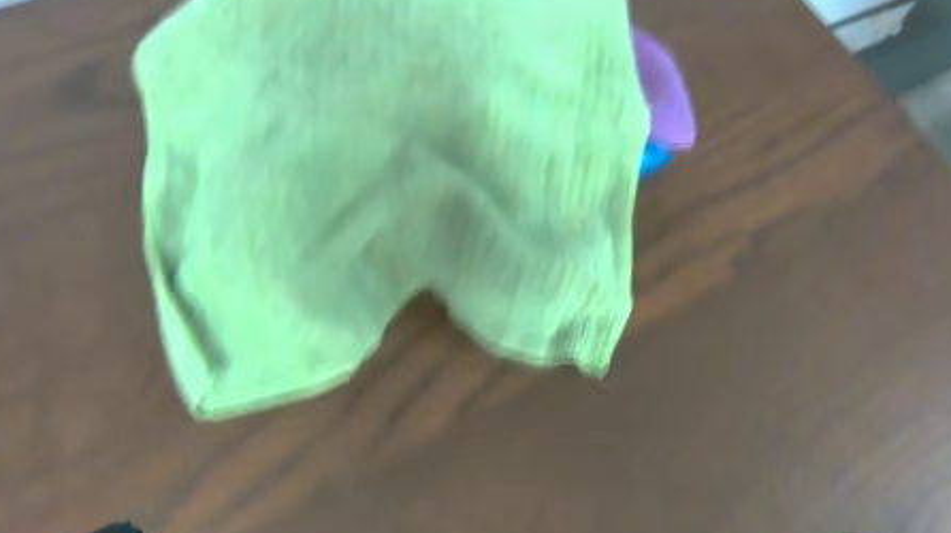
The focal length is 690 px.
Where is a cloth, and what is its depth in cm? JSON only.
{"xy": [397, 120], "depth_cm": 32.8}
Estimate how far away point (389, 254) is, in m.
0.328
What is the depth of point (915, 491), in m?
0.351
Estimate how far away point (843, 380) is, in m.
0.371
